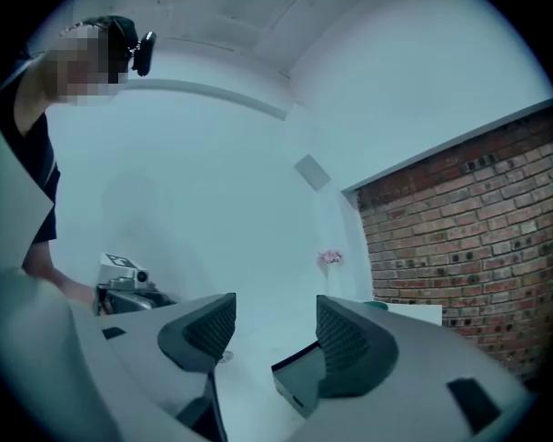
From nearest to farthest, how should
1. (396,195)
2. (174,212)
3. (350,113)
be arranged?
(174,212)
(396,195)
(350,113)

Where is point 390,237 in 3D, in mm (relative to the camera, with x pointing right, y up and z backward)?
(644, -92, -640)

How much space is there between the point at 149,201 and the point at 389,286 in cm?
126.3

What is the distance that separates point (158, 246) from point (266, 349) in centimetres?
54.2

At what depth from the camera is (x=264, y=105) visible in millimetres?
816

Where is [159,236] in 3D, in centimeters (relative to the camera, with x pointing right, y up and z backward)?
(-43.9, -5.5, -42.3)

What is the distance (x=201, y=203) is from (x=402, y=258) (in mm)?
1036

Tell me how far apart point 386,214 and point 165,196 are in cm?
109.8

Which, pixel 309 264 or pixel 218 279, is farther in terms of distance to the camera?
pixel 309 264

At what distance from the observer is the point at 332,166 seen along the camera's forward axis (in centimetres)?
82.0

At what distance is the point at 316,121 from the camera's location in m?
0.907

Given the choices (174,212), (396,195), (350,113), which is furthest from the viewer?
(350,113)

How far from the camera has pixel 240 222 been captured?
1.959ft

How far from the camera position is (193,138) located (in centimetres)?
56.7

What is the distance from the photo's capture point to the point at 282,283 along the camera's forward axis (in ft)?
2.047

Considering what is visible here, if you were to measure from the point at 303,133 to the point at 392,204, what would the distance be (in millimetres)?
679

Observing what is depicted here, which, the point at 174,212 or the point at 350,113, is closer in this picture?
the point at 174,212

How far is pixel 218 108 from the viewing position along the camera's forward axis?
0.679 metres

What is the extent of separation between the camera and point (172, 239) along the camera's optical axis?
0.445 meters

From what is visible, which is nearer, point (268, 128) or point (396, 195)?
point (396, 195)

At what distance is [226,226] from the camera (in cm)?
56.4

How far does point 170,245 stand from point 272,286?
46.3 centimetres

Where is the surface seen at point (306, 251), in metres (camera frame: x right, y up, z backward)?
(0.163, -0.168, -0.734)
